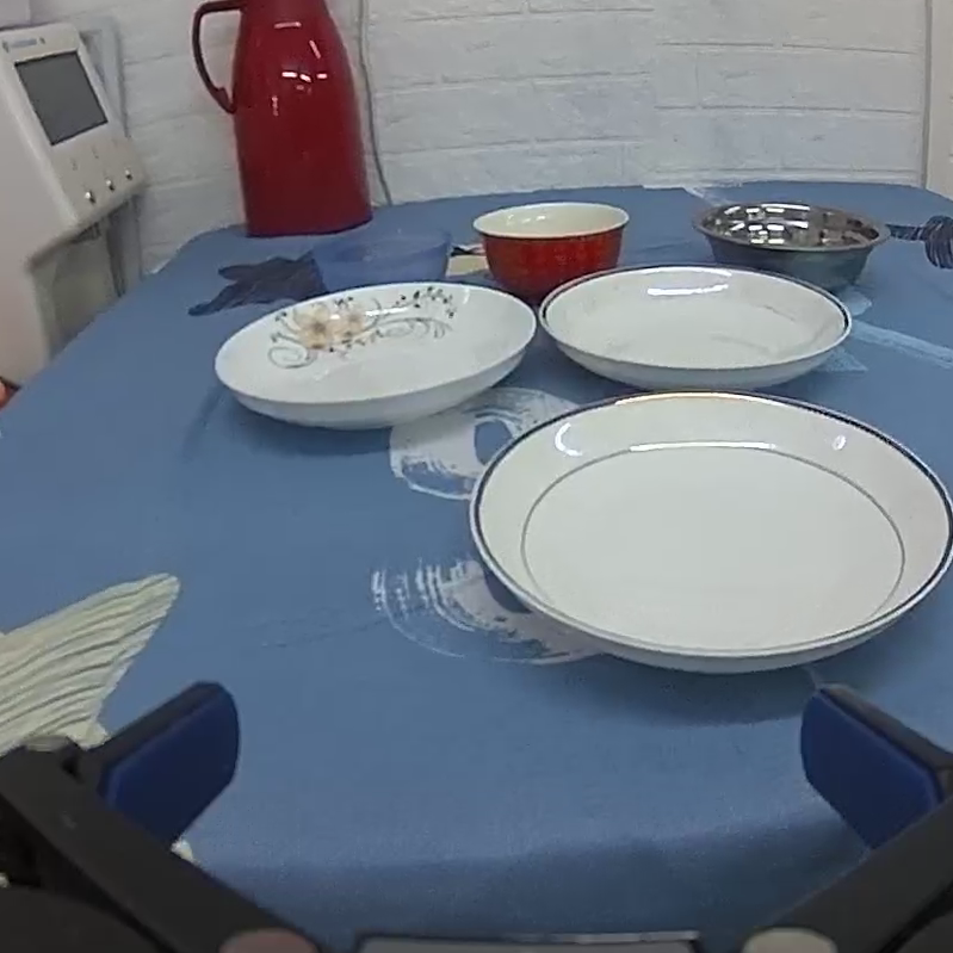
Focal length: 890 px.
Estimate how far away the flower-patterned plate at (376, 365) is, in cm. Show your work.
True size: about 17.7 cm
Opposite edges: (218, 377), (536, 336)
Size in the image = sqrt((536 - 218)^2 + (377 - 336)^2) = 321 px
Depth = focal length * true size / size in the image = 890 * 17.7 / 321 = 49.1 cm
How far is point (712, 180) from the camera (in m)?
1.010
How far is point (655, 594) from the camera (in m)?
0.312
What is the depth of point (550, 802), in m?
0.242
